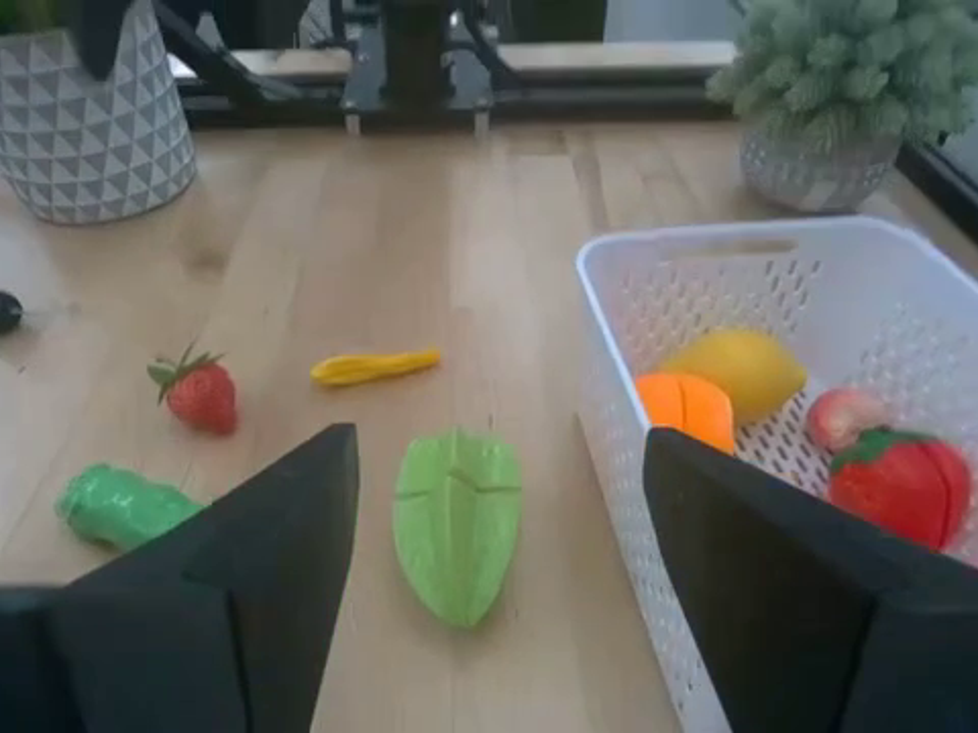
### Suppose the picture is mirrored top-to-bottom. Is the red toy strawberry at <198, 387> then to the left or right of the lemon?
left

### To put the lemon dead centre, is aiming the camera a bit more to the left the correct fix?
no

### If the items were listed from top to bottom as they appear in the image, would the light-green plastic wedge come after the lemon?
yes

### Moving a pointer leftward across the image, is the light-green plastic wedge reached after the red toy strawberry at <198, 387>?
no

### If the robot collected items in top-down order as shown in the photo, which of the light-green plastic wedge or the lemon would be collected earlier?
the lemon

